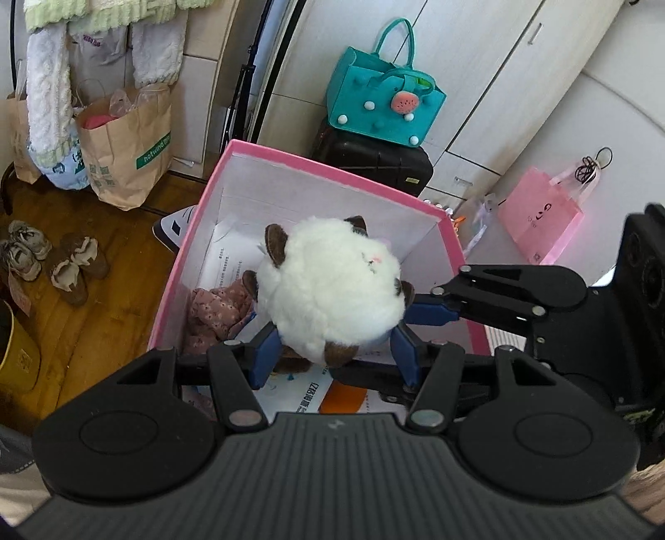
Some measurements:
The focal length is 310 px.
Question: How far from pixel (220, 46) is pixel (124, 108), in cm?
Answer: 35.4 centimetres

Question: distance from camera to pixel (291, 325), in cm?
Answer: 12.7 centimetres

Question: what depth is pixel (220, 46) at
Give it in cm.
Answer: 75.6 centimetres

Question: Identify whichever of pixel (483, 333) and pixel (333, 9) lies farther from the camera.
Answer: Pixel (333, 9)

